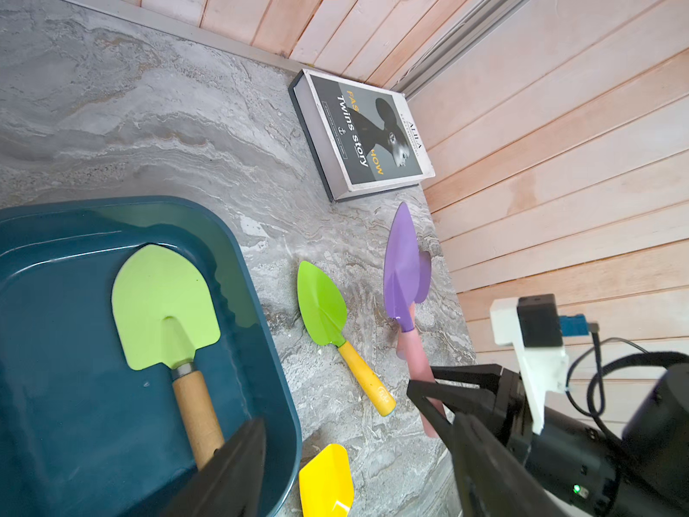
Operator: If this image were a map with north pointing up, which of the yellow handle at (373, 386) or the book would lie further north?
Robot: the book
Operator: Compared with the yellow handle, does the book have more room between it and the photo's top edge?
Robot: no
